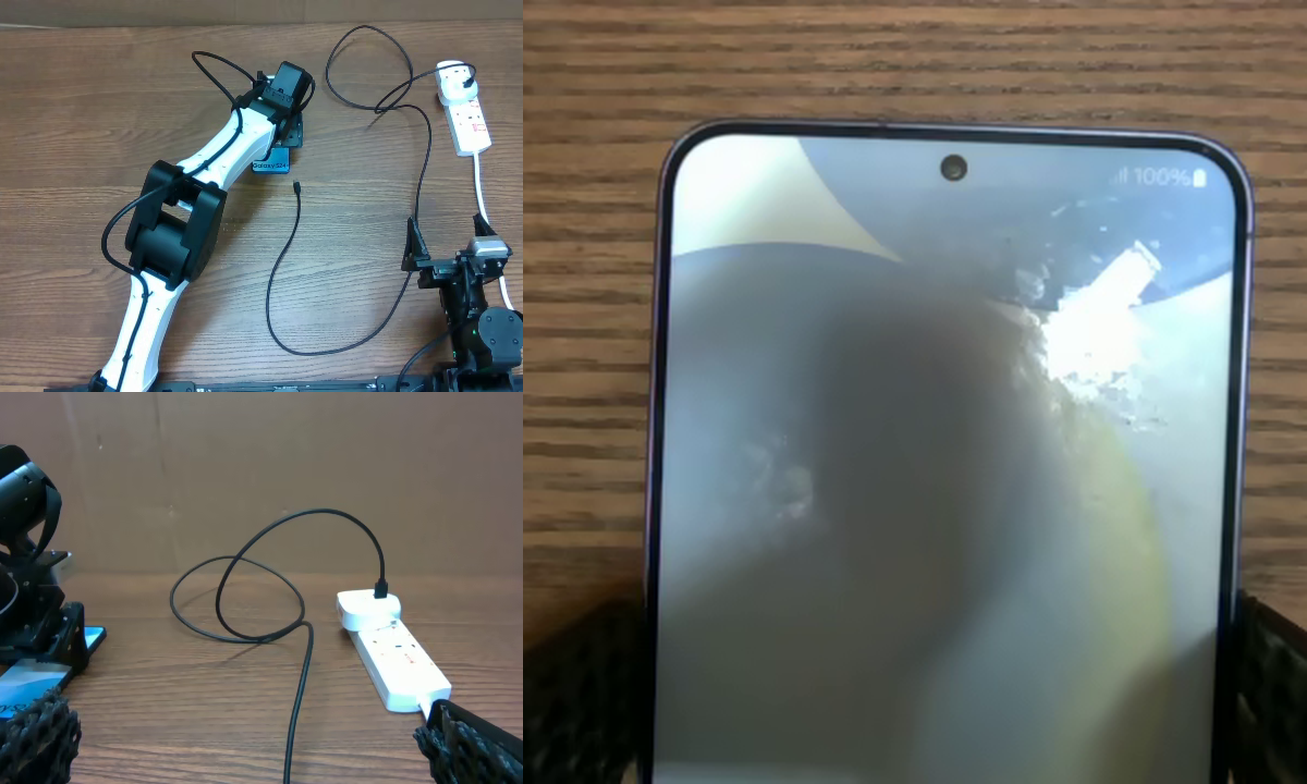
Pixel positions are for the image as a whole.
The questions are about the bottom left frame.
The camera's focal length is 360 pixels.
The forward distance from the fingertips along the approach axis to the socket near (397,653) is 9.4 inches.
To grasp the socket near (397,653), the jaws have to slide right.
